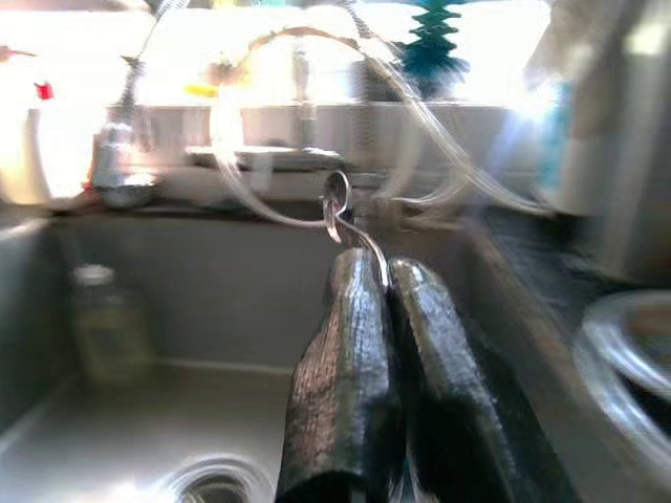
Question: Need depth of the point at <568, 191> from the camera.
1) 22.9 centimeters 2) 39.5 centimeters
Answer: 2

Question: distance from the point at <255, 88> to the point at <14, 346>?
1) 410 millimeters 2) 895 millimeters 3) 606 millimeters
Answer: 1

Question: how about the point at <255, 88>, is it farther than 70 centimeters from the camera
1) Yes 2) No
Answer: 2

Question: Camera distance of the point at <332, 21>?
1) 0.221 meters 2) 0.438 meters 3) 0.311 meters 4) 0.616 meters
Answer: 2

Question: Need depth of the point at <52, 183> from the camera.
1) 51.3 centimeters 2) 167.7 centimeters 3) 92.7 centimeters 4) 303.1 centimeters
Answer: 1

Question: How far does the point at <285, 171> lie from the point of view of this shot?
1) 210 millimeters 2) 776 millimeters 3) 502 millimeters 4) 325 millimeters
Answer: 3

